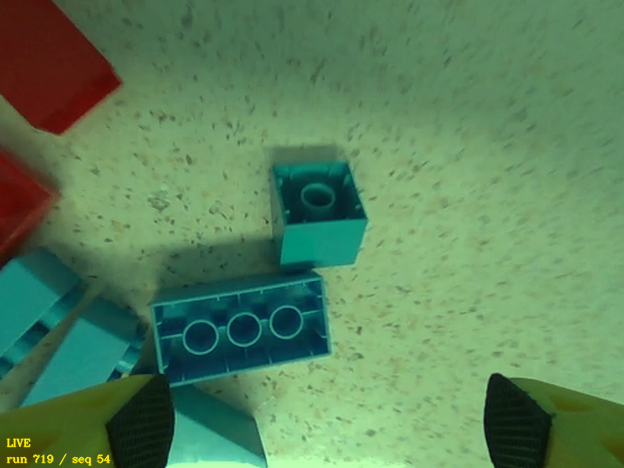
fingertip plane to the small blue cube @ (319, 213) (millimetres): 103
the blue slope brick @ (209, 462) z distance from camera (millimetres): 176
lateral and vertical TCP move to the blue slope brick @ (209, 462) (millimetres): left by 42; down by 84
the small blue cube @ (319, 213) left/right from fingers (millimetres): left by 4
